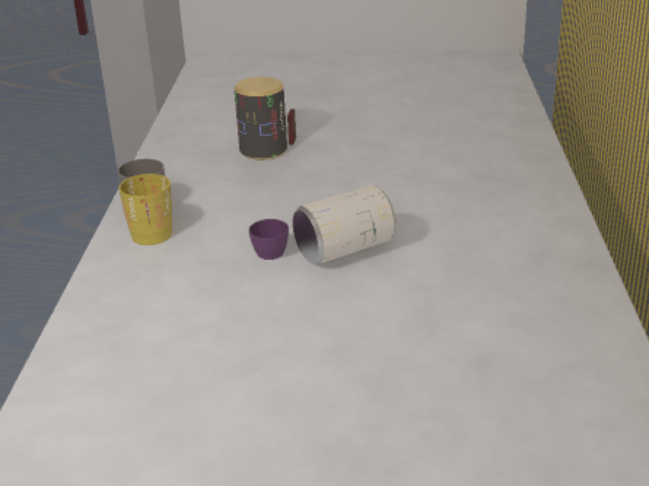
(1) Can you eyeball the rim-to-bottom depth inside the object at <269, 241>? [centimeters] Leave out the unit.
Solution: 2.9
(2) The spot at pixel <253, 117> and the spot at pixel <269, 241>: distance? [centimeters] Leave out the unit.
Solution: 30.1
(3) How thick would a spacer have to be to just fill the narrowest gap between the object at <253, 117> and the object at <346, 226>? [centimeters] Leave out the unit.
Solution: 25.2
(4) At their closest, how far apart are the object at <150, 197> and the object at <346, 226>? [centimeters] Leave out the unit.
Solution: 16.3
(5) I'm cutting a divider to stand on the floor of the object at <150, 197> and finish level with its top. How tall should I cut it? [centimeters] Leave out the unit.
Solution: 7.1
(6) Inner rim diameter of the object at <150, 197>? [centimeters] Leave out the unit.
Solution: 6.0
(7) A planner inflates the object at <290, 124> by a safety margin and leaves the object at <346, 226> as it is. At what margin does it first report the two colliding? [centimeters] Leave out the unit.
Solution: 28.7
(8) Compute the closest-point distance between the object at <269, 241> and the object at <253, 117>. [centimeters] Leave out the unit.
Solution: 24.7
